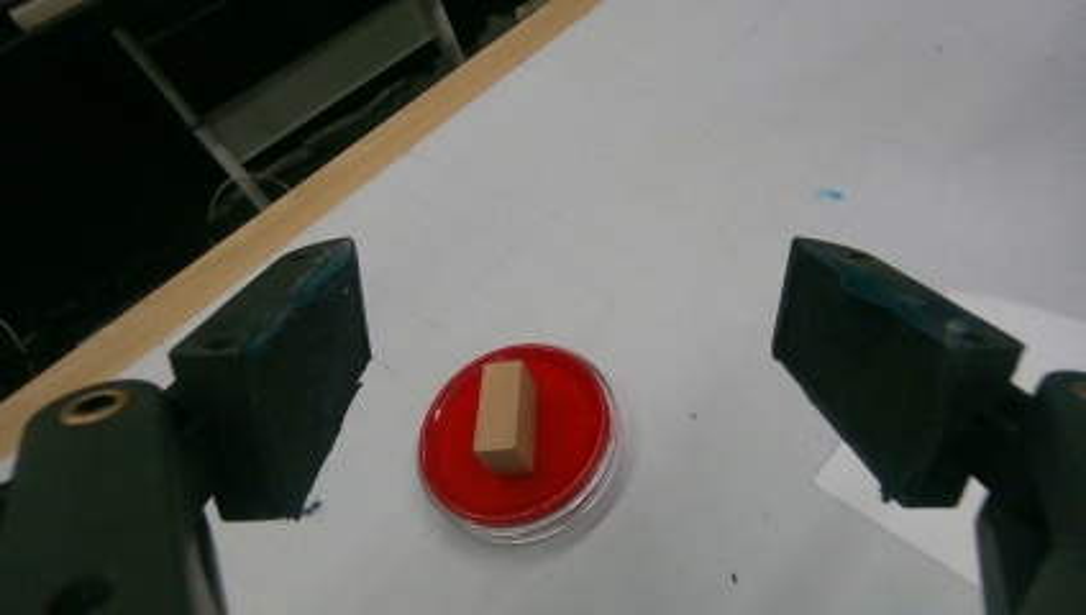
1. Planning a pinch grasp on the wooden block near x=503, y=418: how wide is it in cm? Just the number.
2.0
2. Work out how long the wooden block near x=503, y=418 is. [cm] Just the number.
4.0
